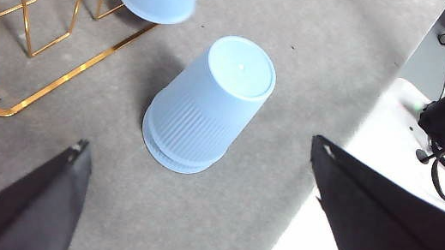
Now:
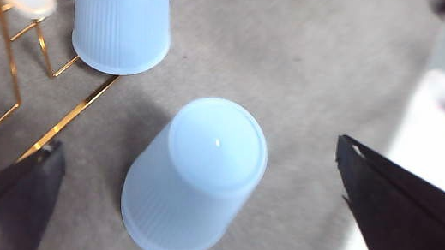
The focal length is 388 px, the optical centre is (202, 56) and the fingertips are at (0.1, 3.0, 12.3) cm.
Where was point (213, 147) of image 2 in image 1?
[238, 69]
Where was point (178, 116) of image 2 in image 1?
[214, 46]
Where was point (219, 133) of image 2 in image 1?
[242, 61]
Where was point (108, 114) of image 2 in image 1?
[137, 56]
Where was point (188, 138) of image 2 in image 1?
[221, 59]
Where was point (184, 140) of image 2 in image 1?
[218, 60]
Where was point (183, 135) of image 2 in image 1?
[218, 57]
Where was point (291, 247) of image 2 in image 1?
[269, 183]
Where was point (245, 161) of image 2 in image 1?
[259, 82]
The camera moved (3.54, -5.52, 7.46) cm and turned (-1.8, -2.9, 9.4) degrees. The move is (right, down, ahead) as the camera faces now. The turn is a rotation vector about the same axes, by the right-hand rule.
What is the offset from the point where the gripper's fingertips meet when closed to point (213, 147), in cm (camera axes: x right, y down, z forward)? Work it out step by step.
Same point in image 1: (238, 69)
Lens distortion: small
With the camera's turn undone = (238, 69) rotated by (1.8, 2.9, -9.4) degrees = (258, 49)
Shift in y = 49 - 147 = -98 px
Pixels from centre = 49 - 56 = -7 px
Depth = (focal length * move down - pixels from centre * move ahead) / shift = (388 * (-5.52) - (-7) * 7.46) / (-98) = (-2141.76 - (-52.22)) / (-98) = -2089.54 / (-98) = 21.3 cm
Right of the camera = (x - centre x) * depth / focal length = (213 - 202) * 21.3 / 388 = 0.6 cm
Down from the camera = (y - centre y) * depth / focal length = (147 - 56) * 21.3 / 388 = 5.0 cm
From the fingertips = (right, down, depth) - fingertips = (0.6, 5.0, 21.3) - (0.1, 3.0, 12.3) = (0.5, 2.0, 9.0) cm
Would closing now pinch that exact spot? no
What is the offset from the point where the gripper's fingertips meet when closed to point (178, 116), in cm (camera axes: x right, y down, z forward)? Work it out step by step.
Same point in image 1: (214, 46)
Lens distortion: small
With the camera's turn undone = (214, 46) rotated by (1.8, 2.9, -9.4) degrees = (231, 30)
Shift in y = 30 - 116 = -86 px
Pixels from centre = 30 - 56 = -26 px
Depth = (focal length * move down - pixels from centre * move ahead) / shift = (388 * (-5.52) - (-26) * 7.46) / (-86) = (-2141.76 - (-193.96)) / (-86) = -1947.8 / (-86) = 22.6 cm
Right of the camera = (x - centre x) * depth / focal length = (178 - 202) * 22.6 / 388 = -1.4 cm
Down from the camera = (y - centre y) * depth / focal length = (116 - 56) * 22.6 / 388 = 3.5 cm
From the fingertips = (right, down, depth) - fingertips = (-1.4, 3.5, 22.6) - (0.1, 3.0, 12.3) = (-1.5, 0.5, 10.3) cm
Would closing now pinch that exact spot? no
